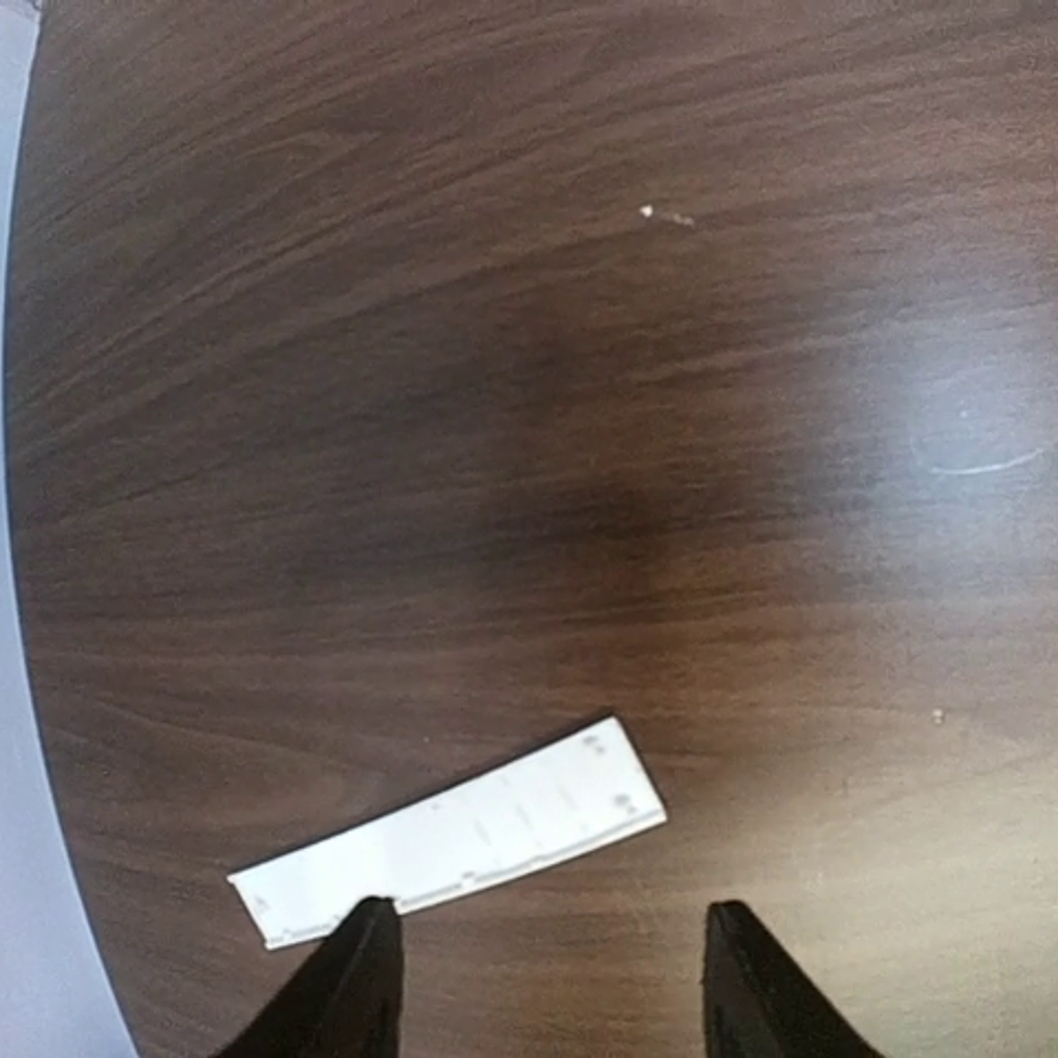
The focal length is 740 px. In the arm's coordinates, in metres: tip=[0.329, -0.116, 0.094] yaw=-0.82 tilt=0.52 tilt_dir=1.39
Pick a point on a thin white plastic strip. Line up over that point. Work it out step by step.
Thin white plastic strip: pixel (580, 794)
Going straight down, the gripper lands at: (664, 764)
Error right in the picture ~ -0.020 m
Error up in the picture ~ -0.010 m
Picture right, in the arm's axes = (cos(yaw), sin(yaw)) = (cos(-0.82), sin(-0.82)) = (0.682, -0.731)
Picture up, in the arm's axes = (-sin(yaw), cos(yaw)) = (0.731, 0.682)
Move = error right * picture right + error up * picture up = -0.020 * (0.682, -0.731) + (-0.010) * (0.731, 0.682) = (-0.021, 0.008) m
Target = tip + move = (0.329, -0.116) + (-0.021, 0.008) = (0.308, -0.108) m
Length of the move = sqrt((-0.021)**2 + 0.008**2) = 0.022 m
Lined up already (within 0.02 m)? 0.022 >= 0.02, so no
